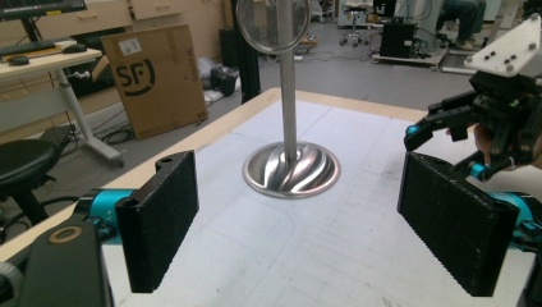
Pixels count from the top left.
which one is more distant the surface at <538, 165> or the surface at <68, 18>
Answer:
The surface at <68, 18> is the more distant one.
Along the viewing direction, how far away is the surface at <139, 94>? Answer in cm.
Answer:
The camera is 172.6 cm from the surface at <139, 94>.
Along the viewing direction, how far away is the surface at <396, 183>? Answer in cm.
Answer:
38.0 cm, roughly.
How far is the surface at <356, 17> from where the picture was taken? Answer in cm.
Answer:
It's 367.1 cm away.
Has the surface at <504, 175> got more than 20 cm of space between it and the camera?
Answer:
Yep
Depth reading at the surface at <132, 238>? Answer in cm.
Answer:
The surface at <132, 238> sits about 6.5 cm away.
Based on this photo, what's the distance between the surface at <538, 165> and the surface at <356, 17>? Answer in cm.
Answer:
Looks like 392.1 cm.
